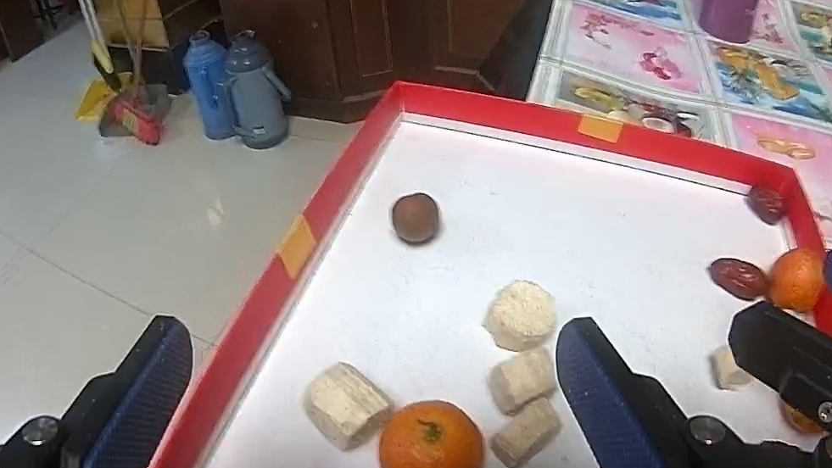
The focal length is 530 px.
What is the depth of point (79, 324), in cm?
118.0
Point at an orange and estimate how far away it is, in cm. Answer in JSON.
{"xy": [429, 449], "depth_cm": 14.7}
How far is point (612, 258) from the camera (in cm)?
23.7
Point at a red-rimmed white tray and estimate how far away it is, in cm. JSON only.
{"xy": [549, 119], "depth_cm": 29.4}
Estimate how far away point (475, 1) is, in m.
1.439
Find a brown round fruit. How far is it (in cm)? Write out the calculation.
Position in the image: (416, 217)
Edge pixels: (412, 193), (418, 246)
Size in pixels = sqrt((418 - 412)**2 + (246 - 193)**2) = 53 px
Real size ~ 2.5 cm
Depth = focal length * real size / size in pixels = 530 * 2.5 / 53 = 25.0 cm
